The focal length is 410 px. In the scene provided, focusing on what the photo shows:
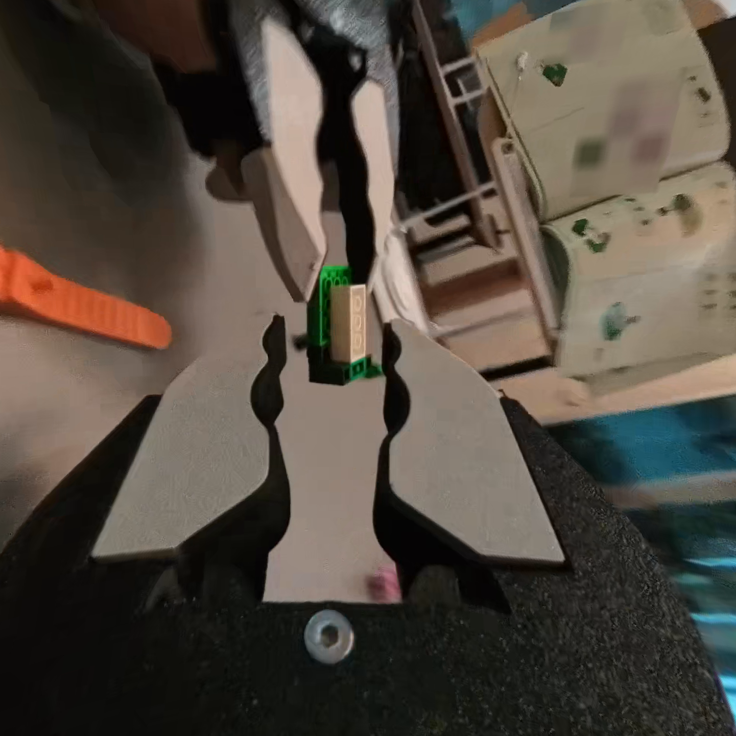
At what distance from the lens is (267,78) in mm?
129

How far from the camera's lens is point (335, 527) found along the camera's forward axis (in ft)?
0.859

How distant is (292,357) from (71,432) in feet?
0.488

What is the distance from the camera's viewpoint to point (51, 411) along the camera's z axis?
0.416ft

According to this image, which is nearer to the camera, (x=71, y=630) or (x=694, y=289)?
(x=71, y=630)

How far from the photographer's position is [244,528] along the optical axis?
6.7 centimetres

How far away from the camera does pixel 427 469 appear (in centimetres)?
7.8

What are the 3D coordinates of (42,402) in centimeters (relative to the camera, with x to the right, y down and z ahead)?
(-10.6, 1.1, 12.5)

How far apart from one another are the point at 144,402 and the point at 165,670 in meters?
0.056

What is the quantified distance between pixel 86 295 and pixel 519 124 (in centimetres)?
42.0

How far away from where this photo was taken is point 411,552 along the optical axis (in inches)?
2.90

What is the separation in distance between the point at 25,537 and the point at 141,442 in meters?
0.023

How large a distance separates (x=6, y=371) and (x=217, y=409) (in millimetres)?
85

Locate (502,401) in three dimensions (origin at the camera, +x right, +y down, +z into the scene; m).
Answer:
(0.030, 0.007, 0.096)

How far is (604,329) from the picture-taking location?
0.430 metres

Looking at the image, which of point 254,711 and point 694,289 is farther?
point 694,289

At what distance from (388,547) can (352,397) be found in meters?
0.255

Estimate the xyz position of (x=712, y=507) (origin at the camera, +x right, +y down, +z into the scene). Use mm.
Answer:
(2836, 1150, 3747)

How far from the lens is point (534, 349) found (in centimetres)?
371.6

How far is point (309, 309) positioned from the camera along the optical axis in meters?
0.166
